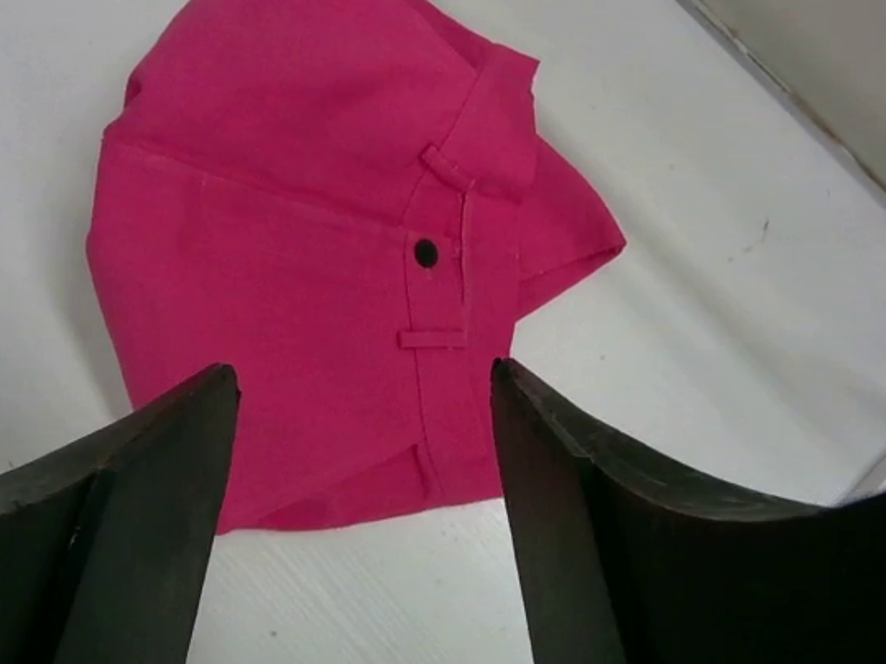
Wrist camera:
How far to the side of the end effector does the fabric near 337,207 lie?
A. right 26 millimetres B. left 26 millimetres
B
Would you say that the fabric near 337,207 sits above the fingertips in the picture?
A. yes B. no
A
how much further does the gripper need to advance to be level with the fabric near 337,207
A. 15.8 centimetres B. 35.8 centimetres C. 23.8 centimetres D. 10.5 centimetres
C
